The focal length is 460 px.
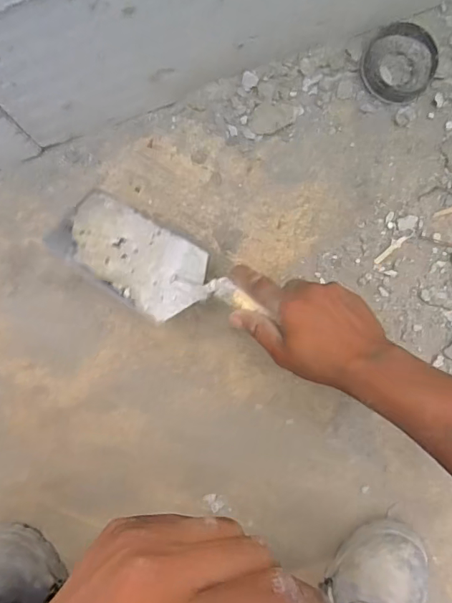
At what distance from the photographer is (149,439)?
55.0cm

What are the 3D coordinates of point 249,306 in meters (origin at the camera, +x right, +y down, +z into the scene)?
(0.022, 0.005, 0.408)

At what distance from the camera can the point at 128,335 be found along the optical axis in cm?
56.4

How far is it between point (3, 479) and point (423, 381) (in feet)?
1.656

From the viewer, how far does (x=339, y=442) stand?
0.529 meters

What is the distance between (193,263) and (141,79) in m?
0.216

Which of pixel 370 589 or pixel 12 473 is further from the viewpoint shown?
pixel 12 473

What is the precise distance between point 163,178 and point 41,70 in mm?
171

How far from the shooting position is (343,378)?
0.351m

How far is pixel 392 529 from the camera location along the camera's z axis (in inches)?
19.46

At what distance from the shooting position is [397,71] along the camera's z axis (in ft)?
1.893

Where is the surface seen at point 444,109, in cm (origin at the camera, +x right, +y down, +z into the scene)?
(26.4, -22.9, 56.7)

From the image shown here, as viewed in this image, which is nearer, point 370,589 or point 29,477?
point 370,589

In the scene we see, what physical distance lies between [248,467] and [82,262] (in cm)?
29.7

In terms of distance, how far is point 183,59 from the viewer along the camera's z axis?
523mm

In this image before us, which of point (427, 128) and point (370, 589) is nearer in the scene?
point (370, 589)

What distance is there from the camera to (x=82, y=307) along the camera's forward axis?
573 mm

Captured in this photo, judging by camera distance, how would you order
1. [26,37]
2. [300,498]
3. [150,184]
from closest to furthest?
[26,37], [300,498], [150,184]

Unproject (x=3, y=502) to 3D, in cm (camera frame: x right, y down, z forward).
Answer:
(-26.9, 24.5, 56.1)

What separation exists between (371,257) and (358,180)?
9.5 cm

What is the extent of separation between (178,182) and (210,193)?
43mm

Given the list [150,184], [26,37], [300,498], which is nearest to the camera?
[26,37]

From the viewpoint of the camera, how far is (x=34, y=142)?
56.7 cm
